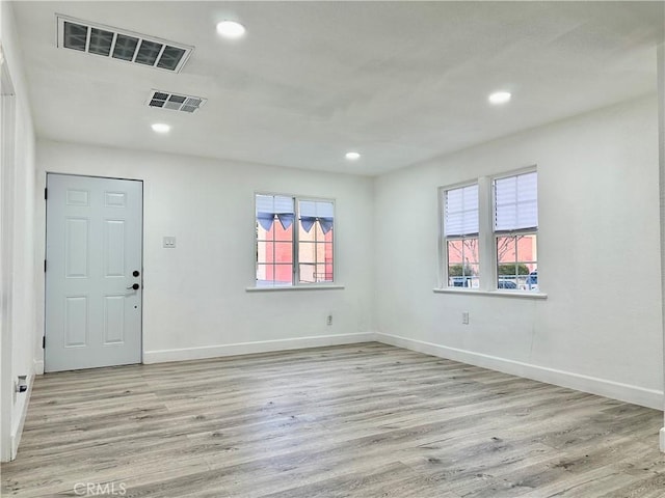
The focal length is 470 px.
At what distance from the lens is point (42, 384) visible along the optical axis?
441 cm

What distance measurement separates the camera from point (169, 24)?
2633mm

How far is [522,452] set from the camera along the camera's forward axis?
276 cm

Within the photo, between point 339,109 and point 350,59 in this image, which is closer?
point 350,59

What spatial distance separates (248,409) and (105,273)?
2.64 m

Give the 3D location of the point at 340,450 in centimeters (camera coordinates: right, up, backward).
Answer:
(5, -121, -280)

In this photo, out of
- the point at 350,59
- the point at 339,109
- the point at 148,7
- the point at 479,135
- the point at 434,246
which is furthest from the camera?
the point at 434,246

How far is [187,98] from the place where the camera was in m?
3.79

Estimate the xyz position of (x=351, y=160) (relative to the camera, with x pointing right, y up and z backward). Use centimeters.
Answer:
(25, 113, -595)

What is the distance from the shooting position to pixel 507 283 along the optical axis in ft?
16.2

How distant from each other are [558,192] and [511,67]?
1600 millimetres

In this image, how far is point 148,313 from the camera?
539 centimetres

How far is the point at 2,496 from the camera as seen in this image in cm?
222

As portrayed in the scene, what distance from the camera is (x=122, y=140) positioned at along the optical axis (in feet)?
16.5

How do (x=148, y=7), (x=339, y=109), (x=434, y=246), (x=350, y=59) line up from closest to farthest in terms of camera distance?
(x=148, y=7)
(x=350, y=59)
(x=339, y=109)
(x=434, y=246)

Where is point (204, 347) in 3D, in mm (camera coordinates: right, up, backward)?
(-1564, -1197, -5680)

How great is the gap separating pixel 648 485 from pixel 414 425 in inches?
53.2

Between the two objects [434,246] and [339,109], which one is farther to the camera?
[434,246]

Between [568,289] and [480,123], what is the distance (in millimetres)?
1747

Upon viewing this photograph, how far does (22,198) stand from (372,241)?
463 cm

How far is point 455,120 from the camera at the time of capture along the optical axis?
4363 millimetres

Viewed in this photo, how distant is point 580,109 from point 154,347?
5016mm

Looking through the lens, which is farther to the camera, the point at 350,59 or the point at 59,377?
the point at 59,377
